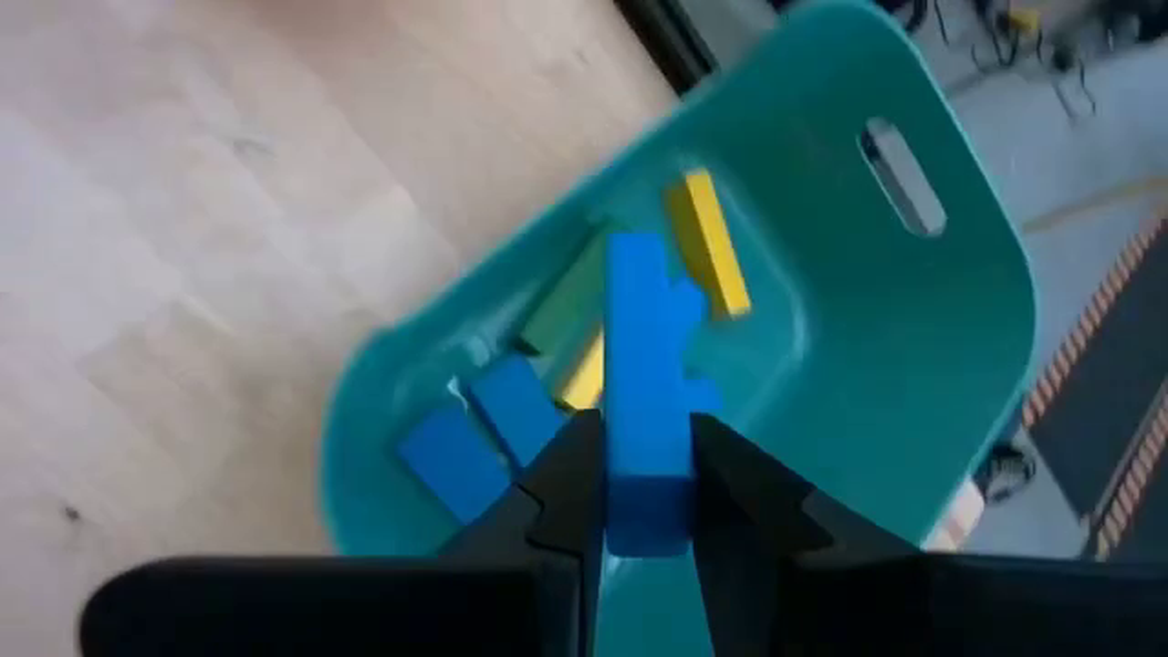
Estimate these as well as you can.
**Question:** Quick one: in the image, is the long blue block at (646, 404) right of the teal bin at (869, 365) or left of it?
**Answer:** left

**Question:** If the gripper picked up the long blue block at (646, 404), would it bring it closer to the camera or farther from the camera to place it at the teal bin at (869, 365)?
**Answer:** farther

**Question:** Considering only width, is the long blue block at (646, 404) too wide to pass between fingers opened to 0.03 meters? (Y/N)
**Answer:** N.

